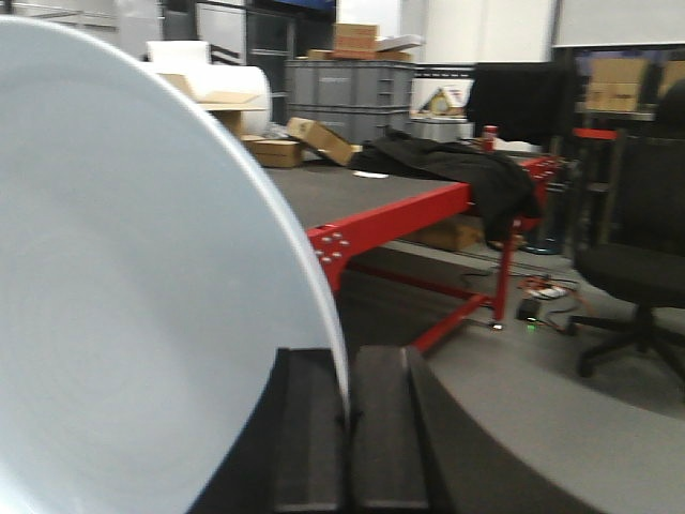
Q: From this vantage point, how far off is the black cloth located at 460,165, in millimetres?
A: Its depth is about 1739 millimetres.
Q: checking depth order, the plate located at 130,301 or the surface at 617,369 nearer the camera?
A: The plate located at 130,301 sits closer.
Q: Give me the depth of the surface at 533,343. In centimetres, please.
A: 240 centimetres or so.
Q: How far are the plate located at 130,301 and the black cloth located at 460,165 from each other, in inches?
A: About 65 inches apart.
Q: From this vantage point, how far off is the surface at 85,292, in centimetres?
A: It's roughly 16 centimetres from the lens.
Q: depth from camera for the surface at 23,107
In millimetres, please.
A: Estimated at 149 millimetres.
